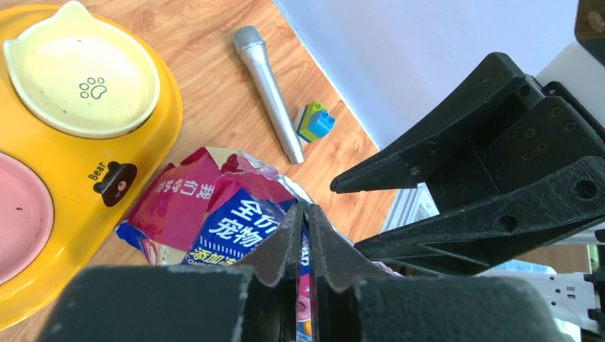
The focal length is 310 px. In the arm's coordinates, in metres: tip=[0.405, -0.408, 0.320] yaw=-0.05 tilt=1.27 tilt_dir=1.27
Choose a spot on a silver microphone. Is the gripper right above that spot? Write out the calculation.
Silver microphone: pixel (248, 42)
Where the gripper would land: (222, 226)
Gap right in the image: about 0.086 m
Gap up in the image: about 0.304 m
Image right, in the arm's axes = (cos(yaw), sin(yaw)) = (cos(-0.05), sin(-0.05)) = (0.999, -0.050)
Image up, in the arm's axes = (-sin(yaw), cos(yaw)) = (0.050, 0.999)
Move = gap right * image right + gap up * image up = 0.086 * (0.999, -0.050) + 0.304 * (0.050, 0.999) = (0.101, 0.299) m
New position = tip + move = (0.405, -0.408) + (0.101, 0.299) = (0.506, -0.109) m
Distance to move = sqrt(0.101^2 + 0.299^2) = 0.316 m
Lined up (within 0.02 m)? 0.316 >= 0.02, so no
